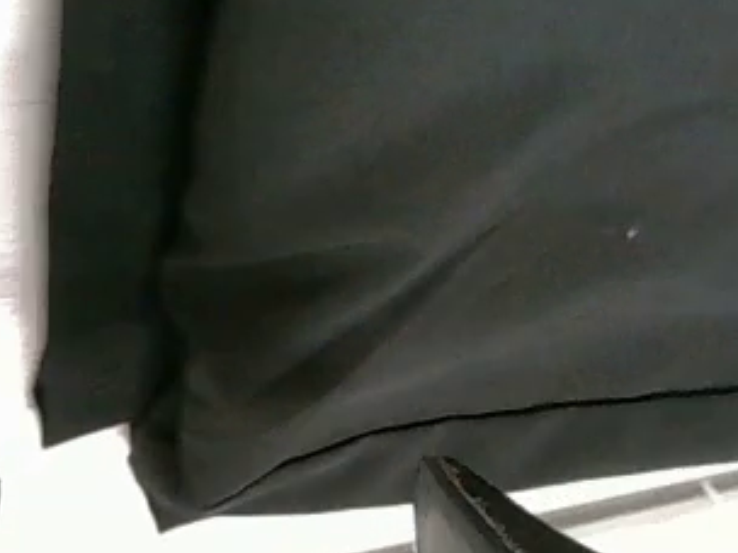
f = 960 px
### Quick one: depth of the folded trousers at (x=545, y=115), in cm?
18.6 cm.

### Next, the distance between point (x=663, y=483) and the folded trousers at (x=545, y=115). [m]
0.233 m.

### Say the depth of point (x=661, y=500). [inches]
15.5 in.

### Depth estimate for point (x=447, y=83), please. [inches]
6.7 in.

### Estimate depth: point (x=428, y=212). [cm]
18.9 cm.

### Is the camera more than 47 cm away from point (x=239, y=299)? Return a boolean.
False

